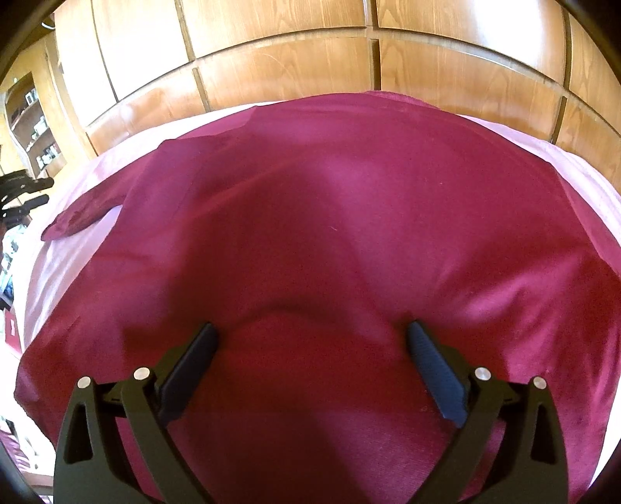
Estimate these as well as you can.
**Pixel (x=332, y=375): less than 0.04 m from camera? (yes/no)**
no

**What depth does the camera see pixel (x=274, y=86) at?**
approximately 0.398 m

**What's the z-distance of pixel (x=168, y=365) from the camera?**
approximately 0.071 m

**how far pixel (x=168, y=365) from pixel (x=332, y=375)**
approximately 0.064 m

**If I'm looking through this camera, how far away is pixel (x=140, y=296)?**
approximately 0.114 m

